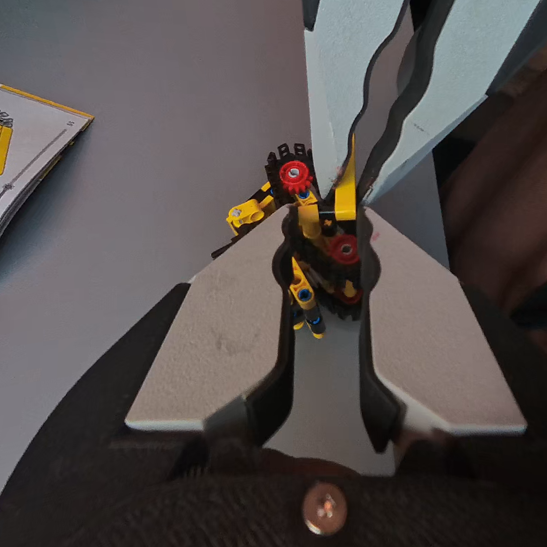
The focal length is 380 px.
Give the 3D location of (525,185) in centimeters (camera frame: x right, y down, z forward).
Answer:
(16.0, -5.6, 21.2)

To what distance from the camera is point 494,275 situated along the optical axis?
0.738 ft

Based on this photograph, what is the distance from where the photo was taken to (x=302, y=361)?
207 mm

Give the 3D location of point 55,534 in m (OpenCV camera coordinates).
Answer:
(-0.028, 0.034, 0.059)

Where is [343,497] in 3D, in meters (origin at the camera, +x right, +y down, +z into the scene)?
(0.010, 0.030, 0.053)

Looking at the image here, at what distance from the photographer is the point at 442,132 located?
0.402ft

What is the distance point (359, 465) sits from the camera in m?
0.19

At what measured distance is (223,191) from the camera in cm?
23.6

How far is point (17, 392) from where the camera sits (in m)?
0.18

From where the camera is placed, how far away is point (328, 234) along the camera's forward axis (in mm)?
155

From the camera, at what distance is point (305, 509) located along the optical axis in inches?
2.09

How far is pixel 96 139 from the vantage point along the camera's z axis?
0.759 ft
